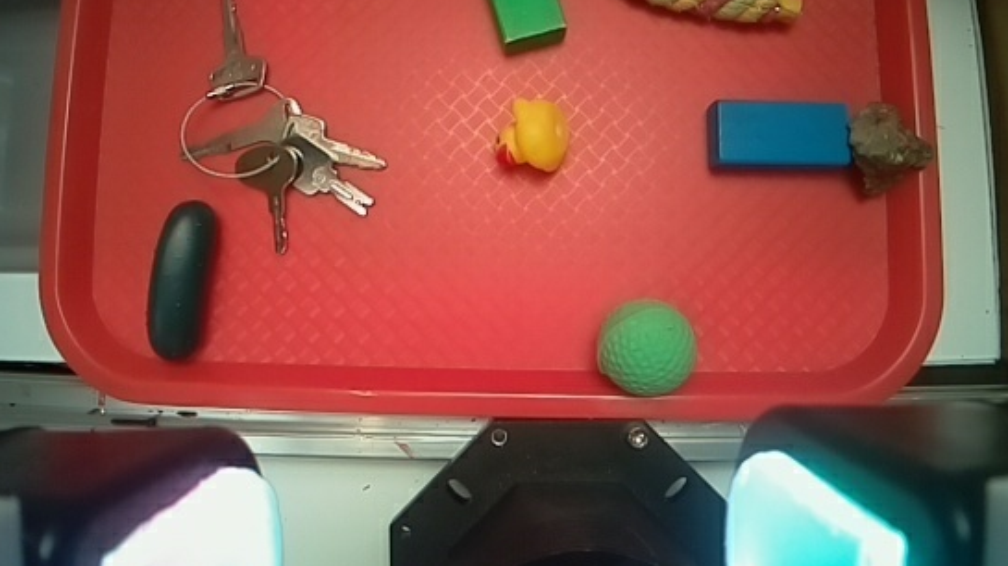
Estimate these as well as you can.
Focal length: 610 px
For a two-finger grasp, how wide is the green ball?
Answer:
4.2cm
Depth reading at the green ball?
Answer:
25.8cm
Length of the dark oval case?
Answer:
7.3cm
For a two-finger grasp, how wide is the dark oval case?
Answer:
2.4cm
Please report the distance between the lens and the dark oval case.
Answer:
27.2cm
Could you work out the distance between the red tray at column 420, row 293 and the yellow duck at column 533, row 137?
Answer:
9.0cm
